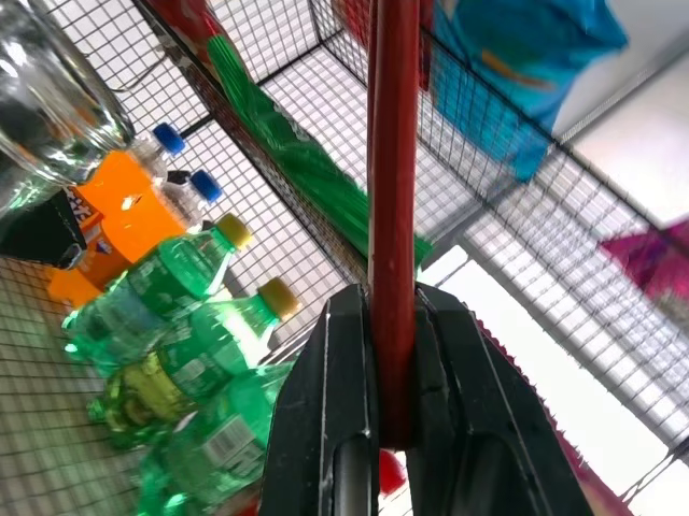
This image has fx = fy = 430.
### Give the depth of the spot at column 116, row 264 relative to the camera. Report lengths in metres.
0.334

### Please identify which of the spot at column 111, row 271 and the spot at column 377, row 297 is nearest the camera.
spot at column 377, row 297

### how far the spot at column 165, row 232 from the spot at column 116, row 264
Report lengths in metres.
0.045

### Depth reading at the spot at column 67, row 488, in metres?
0.230

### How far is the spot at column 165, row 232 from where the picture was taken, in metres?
0.350

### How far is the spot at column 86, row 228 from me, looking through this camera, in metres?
0.352

